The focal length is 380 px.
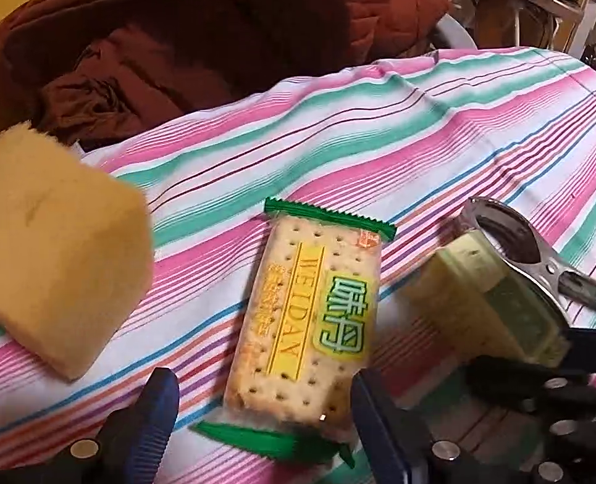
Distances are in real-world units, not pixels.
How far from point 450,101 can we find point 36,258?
28.5 cm

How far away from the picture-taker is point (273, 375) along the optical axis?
125 millimetres

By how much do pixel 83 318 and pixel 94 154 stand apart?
14.9 centimetres

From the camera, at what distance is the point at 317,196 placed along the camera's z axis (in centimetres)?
19.7

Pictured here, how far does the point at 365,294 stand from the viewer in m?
0.147

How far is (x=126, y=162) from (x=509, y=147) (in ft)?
0.862

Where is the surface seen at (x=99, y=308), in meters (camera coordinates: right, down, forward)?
(-0.065, 0.021, 0.111)

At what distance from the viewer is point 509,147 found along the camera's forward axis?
24.8 cm

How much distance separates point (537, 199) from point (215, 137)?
21.3 cm

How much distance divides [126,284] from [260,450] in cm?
7.7

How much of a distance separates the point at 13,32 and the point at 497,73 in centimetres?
59.2

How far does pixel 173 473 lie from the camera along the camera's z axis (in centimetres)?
11.4

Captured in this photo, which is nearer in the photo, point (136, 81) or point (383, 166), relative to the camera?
point (383, 166)

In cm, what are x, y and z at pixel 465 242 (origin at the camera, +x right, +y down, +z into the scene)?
(6.8, -0.1, 14.4)

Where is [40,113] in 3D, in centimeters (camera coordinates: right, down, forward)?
(-30.2, -16.1, 36.0)

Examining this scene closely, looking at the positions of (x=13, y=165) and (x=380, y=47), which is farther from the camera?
(x=380, y=47)

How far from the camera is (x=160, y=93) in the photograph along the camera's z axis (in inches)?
16.51

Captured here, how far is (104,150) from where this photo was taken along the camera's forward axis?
21.3 cm

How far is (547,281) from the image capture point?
0.489ft

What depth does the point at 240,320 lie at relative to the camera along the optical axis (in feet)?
0.508

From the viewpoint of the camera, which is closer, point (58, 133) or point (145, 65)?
point (58, 133)

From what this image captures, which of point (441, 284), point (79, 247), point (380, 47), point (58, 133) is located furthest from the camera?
point (380, 47)

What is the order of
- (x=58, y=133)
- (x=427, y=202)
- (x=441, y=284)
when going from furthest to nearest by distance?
(x=58, y=133)
(x=427, y=202)
(x=441, y=284)
